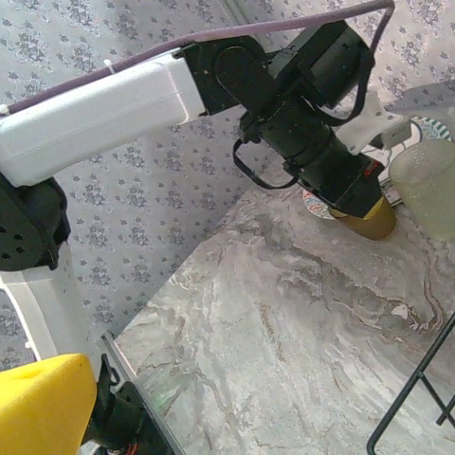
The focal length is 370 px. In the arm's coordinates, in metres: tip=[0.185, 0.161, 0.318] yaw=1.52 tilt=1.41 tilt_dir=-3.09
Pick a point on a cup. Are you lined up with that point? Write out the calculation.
Cup: at (427, 177)
Where the gripper would land if lowered vertically: below the image
Offset right in the image ≈ 0.086 m
Offset up in the image ≈ 0.303 m
Image right, in the arm's axes = (cos(yaw), sin(yaw)) = (cos(1.52), sin(1.52)) = (0.051, 0.999)
Image up, in the arm's axes = (-sin(yaw), cos(yaw)) = (-0.999, 0.051)
Move = offset right * image right + offset up * image up = 0.086 * (0.051, 0.999) + 0.303 * (-0.999, 0.051) = (-0.298, 0.101) m
New position = tip + move = (0.185, 0.161) + (-0.298, 0.101) = (-0.113, 0.262) m
Distance to move = sqrt((-0.298)^2 + 0.101^2) = 0.315 m
Lined up (within 0.02 m)? 0.315 >= 0.02, so no
